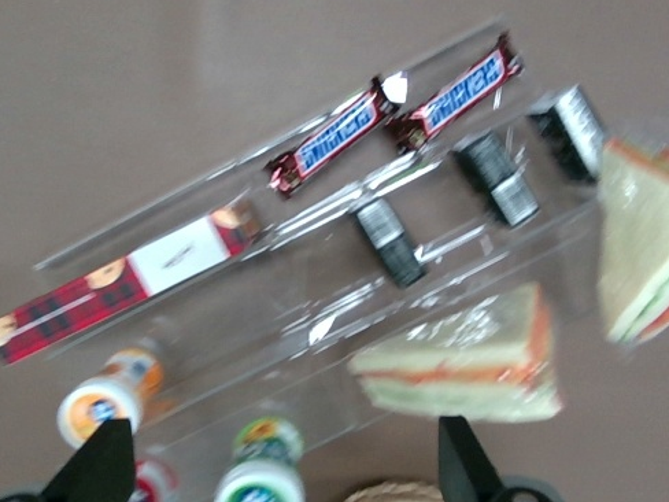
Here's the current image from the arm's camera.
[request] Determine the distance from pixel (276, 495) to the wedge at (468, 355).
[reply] roughly 15 cm
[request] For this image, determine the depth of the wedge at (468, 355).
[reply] The wedge at (468, 355) sits about 33 cm away.
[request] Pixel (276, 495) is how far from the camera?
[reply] Roughly 34 cm.
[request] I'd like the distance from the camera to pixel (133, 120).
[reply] The camera is 52 cm from pixel (133, 120).
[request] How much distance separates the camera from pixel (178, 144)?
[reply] Roughly 53 cm from the viewpoint.
